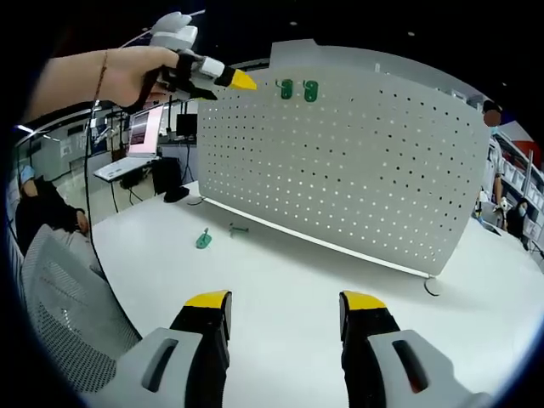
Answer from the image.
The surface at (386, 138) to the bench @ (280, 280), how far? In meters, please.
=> About 0.308 meters apart.
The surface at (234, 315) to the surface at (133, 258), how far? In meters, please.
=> About 0.251 meters apart.
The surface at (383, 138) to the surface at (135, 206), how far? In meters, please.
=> About 0.714 meters apart.
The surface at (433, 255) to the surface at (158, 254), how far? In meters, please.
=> About 0.574 meters apart.
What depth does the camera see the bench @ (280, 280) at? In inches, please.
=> Its depth is about 11.5 inches.
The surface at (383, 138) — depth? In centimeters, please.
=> Maybe 25.7 centimeters.
